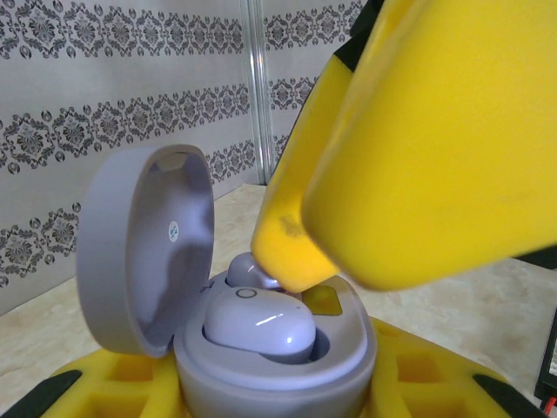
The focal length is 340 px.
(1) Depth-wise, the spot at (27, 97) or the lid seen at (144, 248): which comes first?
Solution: the lid seen at (144, 248)
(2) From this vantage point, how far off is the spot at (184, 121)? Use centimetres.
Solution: 67.0 cm
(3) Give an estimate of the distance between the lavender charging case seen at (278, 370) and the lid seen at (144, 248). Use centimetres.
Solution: 3.7 cm
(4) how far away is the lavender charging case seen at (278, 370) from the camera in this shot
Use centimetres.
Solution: 5.6 cm
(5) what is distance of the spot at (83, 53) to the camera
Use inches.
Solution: 19.1 in
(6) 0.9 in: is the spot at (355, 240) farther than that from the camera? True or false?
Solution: true
